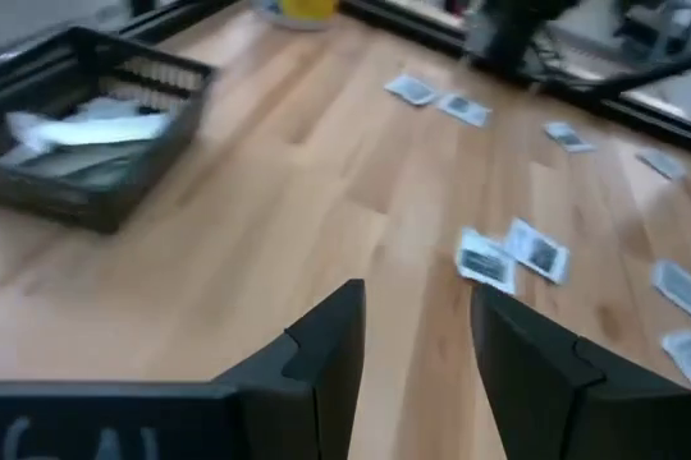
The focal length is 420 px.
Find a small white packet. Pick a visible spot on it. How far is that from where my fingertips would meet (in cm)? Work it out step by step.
Where the fingertips would meet: pixel (426, 306), depth: about 11.0 cm
Small white packet: pixel (485, 263), depth: about 33.4 cm
Ahead = object depth - fingertip depth = 33.4 - 11.0 = 22.4 cm
Right of the fingertips: about 6.8 cm
Down from the fingertips: about 0.5 cm
Distance = sqrt(ahead^2 + right^2 + down^2) = sqrt(22.4^2 + 6.8^2 + 0.5^2) = 23.4 cm
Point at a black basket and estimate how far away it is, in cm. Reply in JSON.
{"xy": [85, 64], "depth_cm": 31.6}
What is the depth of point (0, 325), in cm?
20.7
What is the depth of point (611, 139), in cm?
57.4
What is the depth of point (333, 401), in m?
0.065
